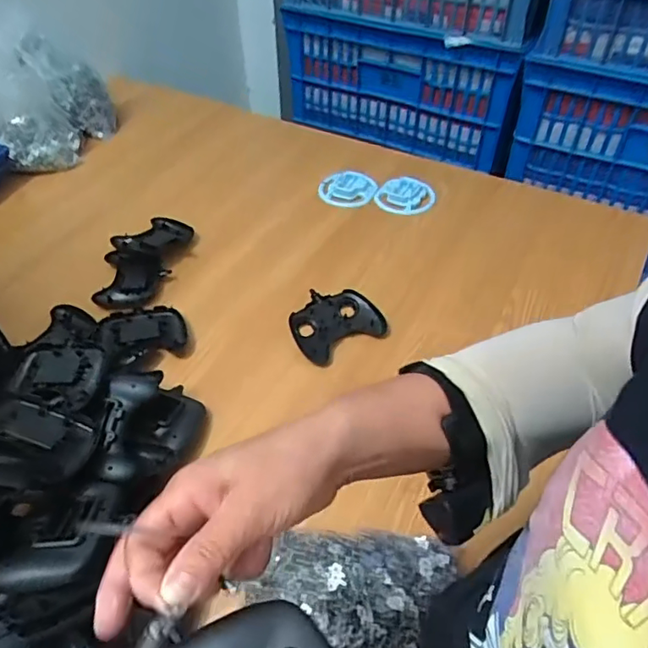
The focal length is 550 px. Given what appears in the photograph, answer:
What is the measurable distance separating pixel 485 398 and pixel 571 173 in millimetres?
1035

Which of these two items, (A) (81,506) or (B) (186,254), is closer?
(A) (81,506)

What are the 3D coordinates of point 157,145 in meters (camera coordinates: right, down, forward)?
(-0.326, -0.350, 1.058)

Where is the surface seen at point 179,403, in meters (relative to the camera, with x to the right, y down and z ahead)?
(-0.173, 0.095, 0.646)

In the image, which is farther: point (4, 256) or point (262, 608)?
point (4, 256)

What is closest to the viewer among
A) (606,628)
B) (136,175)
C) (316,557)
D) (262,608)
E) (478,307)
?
(606,628)

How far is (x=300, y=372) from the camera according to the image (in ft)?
2.351

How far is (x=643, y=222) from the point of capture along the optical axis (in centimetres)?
88.8

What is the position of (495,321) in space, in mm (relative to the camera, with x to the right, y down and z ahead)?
(250, -3, 813)

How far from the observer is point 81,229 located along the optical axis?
0.988 meters

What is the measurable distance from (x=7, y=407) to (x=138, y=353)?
0.189m

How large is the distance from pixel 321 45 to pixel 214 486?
121.5 centimetres

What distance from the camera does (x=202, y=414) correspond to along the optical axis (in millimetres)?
650

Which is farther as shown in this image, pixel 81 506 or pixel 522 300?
pixel 522 300

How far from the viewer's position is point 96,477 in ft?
1.778

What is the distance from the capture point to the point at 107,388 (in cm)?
59.9

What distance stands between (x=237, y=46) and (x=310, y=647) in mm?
1748

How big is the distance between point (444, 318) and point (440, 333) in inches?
1.33

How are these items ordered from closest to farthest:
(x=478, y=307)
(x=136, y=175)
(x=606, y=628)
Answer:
(x=606, y=628) < (x=478, y=307) < (x=136, y=175)

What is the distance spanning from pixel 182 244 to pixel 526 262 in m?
0.555

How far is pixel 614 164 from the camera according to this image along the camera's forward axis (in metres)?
1.159

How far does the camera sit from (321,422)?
30.2 cm

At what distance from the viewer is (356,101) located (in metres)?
1.365
